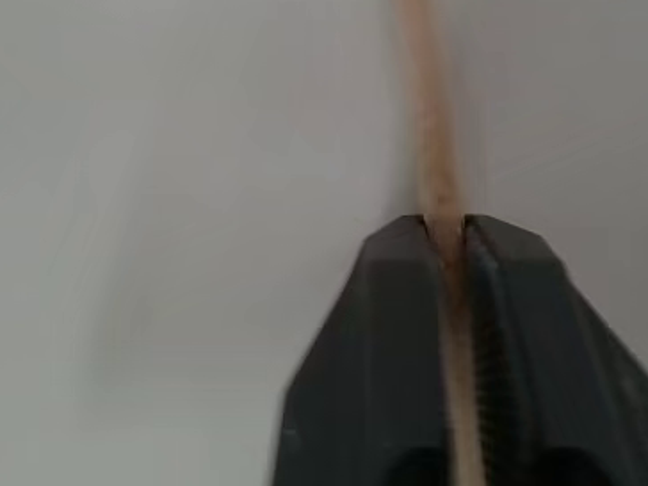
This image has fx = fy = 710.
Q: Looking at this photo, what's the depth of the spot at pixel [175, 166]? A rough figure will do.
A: around 112 mm
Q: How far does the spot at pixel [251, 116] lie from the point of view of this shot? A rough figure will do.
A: around 112 mm
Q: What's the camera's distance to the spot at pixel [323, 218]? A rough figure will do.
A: around 111 mm
